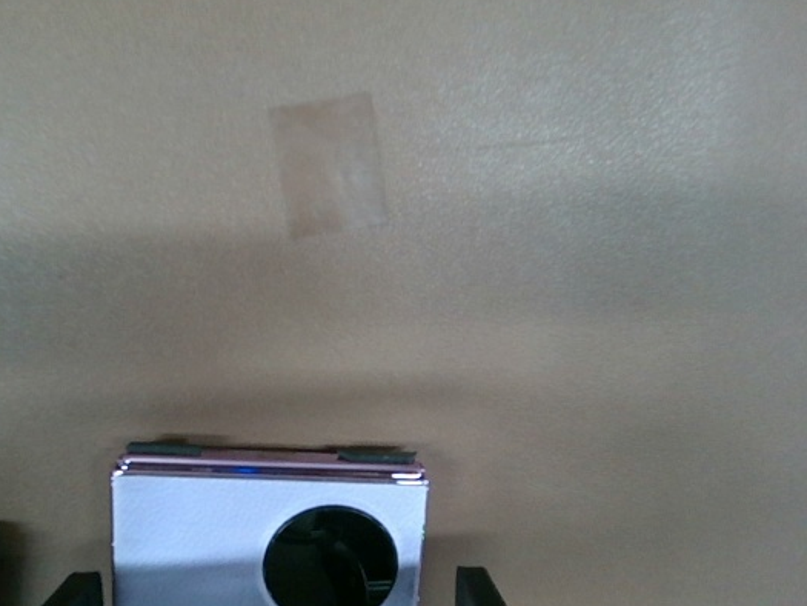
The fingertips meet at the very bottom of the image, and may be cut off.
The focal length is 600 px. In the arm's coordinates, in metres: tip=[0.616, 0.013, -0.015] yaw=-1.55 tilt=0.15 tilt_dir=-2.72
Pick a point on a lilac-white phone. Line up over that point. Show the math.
Lilac-white phone: at (271, 596)
Spot straight below the gripper: (282, 581)
Offset right in the picture ≈ -0.002 m
Offset up in the picture ≈ 0.011 m, after correcting for the viewing angle (in raw pixels, the point is below the landing spot)
Picture right, in the arm's axes = (cos(yaw), sin(yaw)) = (cos(-1.55), sin(-1.55)) = (0.021, -1.000)
Picture up, in the arm's axes = (-sin(yaw), cos(yaw)) = (1.000, 0.021)
Move = offset right × picture right + offset up × picture up = -0.002 × (0.021, -1.000) + 0.011 × (1.000, 0.021) = (0.011, 0.002) m
Target = tip + move = (0.616, 0.013) + (0.011, 0.002) = (0.627, 0.015) m
Distance to move = √(0.011² + 0.002²) = 0.011 m
Lined up already (within 0.02 m)? 0.011 < 0.02, so yes
